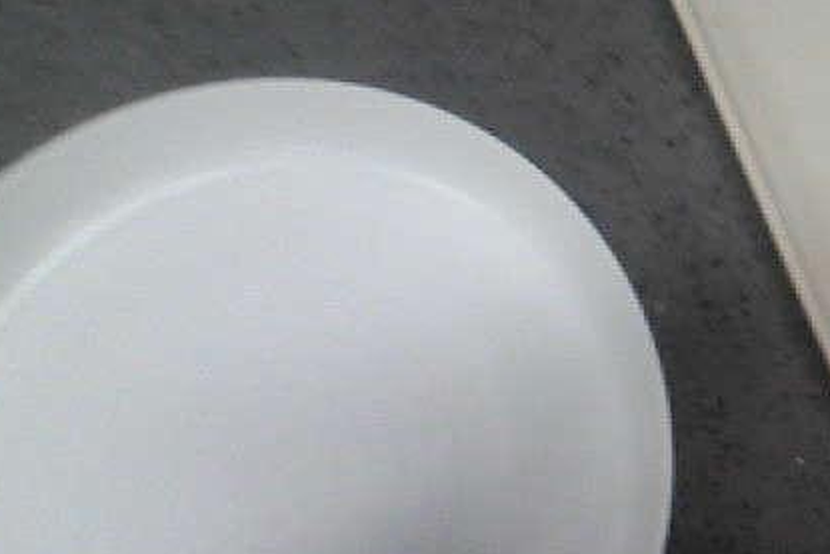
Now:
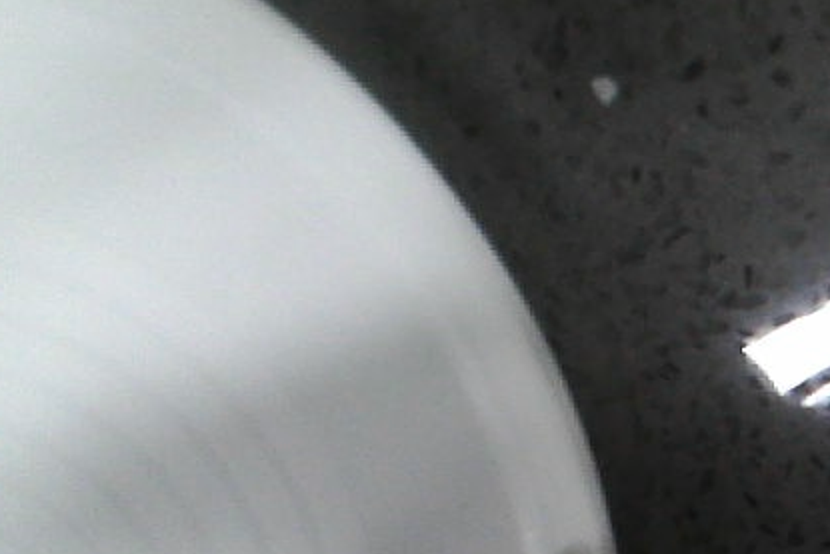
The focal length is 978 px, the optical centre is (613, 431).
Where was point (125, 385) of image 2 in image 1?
[384, 420]
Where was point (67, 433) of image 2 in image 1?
[346, 441]
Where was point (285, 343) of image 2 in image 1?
[473, 408]
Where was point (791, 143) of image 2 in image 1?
[741, 339]
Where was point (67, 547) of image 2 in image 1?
[327, 504]
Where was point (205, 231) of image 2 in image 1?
[446, 348]
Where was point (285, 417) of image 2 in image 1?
[464, 446]
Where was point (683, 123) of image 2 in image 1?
[690, 325]
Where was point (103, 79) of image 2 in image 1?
[415, 275]
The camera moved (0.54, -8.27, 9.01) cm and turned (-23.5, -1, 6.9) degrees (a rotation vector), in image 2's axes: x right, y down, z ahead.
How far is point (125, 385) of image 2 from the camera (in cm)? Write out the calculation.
Same point in image 1: (384, 420)
Lens distortion: small
With the camera's turn undone = (384, 420) rotated by (23.5, 1, -6.9) degrees = (357, 25)
Shift in y = 25 − 385 = -360 px
Pixels from centre = 25 − 431 = -406 px
Depth = (focal length × move down − pixels from centre × move ahead) / shift = (978 × (-8.27) − (-406) × 9.01) / (-360) = (-8088.06 − (-3658.06)) / (-360) = -4430 / (-360) = 12.3 cm
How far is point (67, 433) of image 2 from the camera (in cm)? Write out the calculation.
Same point in image 1: (346, 441)
Lens distortion: small
With the camera's turn undone = (346, 441) rotated by (23.5, 1, -6.9) degrees = (322, 55)
Shift in y = 55 − 433 = -378 px
Pixels from centre = 55 − 431 = -376 px
Depth = (focal length × move down − pixels from centre × move ahead) / shift = (978 × (-8.27) − (-376) × 9.01) / (-378) = (-8088.06 − (-3387.76)) / (-378) = -4700.3 / (-378) = 12.4 cm
